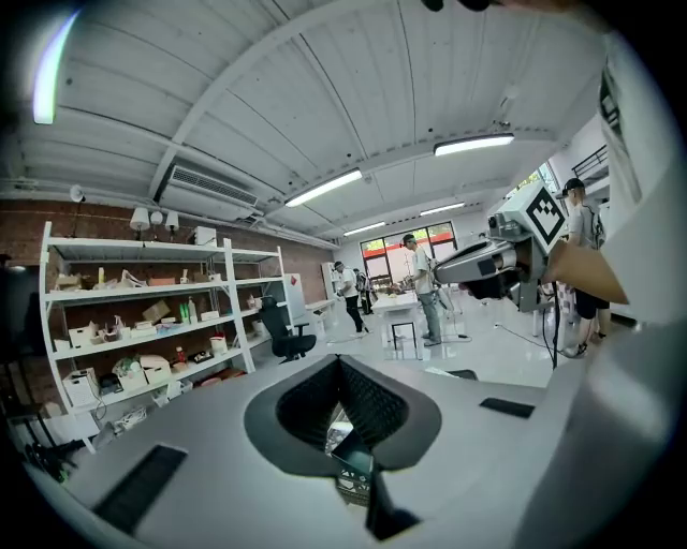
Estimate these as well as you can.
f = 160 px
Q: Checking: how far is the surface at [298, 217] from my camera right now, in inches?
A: The camera is 142.3 in from the surface at [298, 217].
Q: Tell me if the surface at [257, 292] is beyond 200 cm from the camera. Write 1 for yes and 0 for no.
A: 1
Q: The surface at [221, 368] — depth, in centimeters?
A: 181.9 cm.
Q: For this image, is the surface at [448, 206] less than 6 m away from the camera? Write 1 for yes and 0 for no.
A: 1
